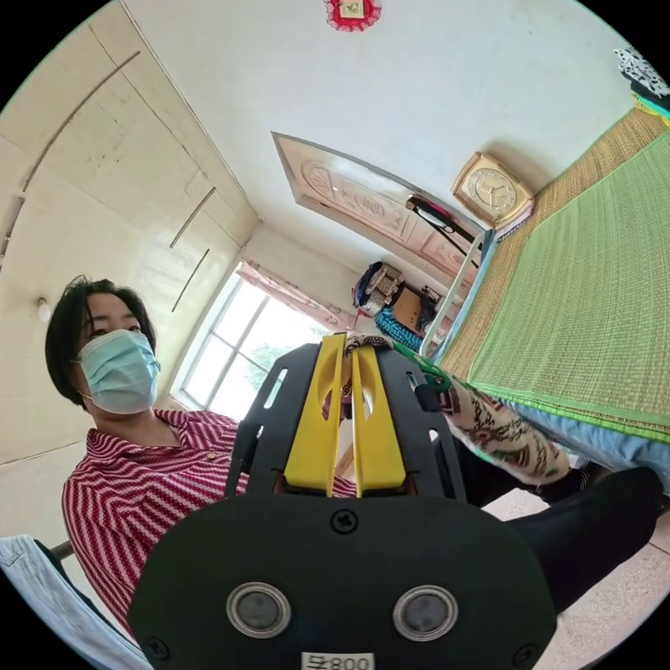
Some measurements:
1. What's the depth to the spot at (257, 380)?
Roughly 2.965 m from the viewpoint.
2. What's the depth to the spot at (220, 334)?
Roughly 3.059 m from the viewpoint.
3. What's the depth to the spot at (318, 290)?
Roughly 2.773 m from the viewpoint.
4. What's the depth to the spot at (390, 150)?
Roughly 0.951 m from the viewpoint.
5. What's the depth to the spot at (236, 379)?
Roughly 2.990 m from the viewpoint.
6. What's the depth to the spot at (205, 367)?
Roughly 3.053 m from the viewpoint.
